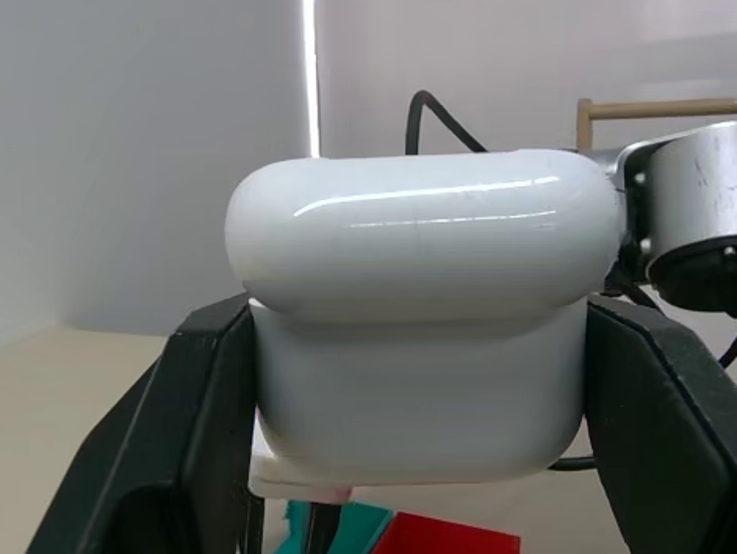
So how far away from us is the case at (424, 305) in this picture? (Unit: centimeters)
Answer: I'd estimate 8.0 centimeters.
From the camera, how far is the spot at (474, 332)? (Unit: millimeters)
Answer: It's roughly 86 millimeters from the lens.
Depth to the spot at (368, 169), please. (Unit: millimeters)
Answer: Roughly 81 millimeters.
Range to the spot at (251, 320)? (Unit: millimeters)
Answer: The depth is 92 millimeters.
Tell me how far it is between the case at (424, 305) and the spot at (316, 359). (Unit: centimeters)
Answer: roughly 1.9 centimeters
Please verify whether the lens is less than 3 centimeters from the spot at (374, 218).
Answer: no
